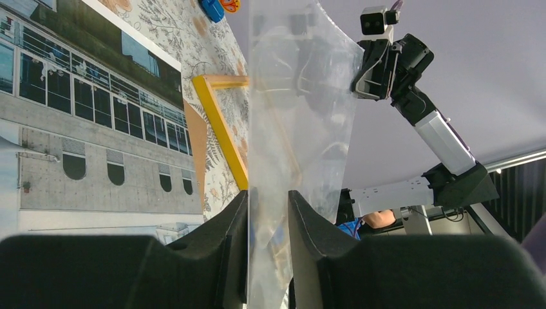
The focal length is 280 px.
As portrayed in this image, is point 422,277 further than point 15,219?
No

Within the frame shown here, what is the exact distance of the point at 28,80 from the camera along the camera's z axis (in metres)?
0.182

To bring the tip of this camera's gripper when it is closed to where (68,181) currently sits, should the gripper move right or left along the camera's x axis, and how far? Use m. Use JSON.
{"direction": "left", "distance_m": 0.137}

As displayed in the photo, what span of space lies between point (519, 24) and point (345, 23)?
0.467 metres

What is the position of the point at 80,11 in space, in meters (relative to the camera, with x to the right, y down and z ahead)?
(-0.174, -0.131, 0.246)

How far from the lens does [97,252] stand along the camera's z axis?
0.107 feet

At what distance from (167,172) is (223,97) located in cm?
27.4

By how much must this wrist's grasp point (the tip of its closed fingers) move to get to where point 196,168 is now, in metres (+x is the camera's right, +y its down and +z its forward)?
(-0.095, -0.005, 0.196)

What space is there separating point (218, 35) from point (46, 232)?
0.569 metres

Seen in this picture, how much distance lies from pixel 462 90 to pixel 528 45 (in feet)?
0.609

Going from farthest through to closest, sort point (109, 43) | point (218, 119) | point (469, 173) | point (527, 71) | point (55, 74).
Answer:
1. point (527, 71)
2. point (469, 173)
3. point (218, 119)
4. point (109, 43)
5. point (55, 74)

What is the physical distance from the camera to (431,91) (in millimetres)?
865

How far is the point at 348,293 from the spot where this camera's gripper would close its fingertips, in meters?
0.109

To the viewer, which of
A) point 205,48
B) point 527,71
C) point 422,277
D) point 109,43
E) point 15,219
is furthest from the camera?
point 527,71

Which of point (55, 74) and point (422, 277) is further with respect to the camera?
point (55, 74)

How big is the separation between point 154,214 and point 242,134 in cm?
32.8

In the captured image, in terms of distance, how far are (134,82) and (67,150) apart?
119 mm

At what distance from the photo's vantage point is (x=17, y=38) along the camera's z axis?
0.185m

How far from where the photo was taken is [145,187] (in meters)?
0.251

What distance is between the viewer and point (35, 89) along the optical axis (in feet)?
0.605

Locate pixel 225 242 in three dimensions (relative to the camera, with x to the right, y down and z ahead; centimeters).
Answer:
(-1.4, 2.4, 7.7)

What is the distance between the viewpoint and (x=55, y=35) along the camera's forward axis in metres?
0.213

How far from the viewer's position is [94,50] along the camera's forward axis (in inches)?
9.69

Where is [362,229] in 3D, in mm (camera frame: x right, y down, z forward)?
(279, 229, 878)

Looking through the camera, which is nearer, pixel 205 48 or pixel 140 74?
pixel 140 74

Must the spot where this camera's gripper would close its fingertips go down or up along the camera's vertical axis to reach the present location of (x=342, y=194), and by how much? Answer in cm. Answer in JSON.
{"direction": "down", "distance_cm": 7.8}

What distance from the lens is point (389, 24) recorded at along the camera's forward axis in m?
0.481
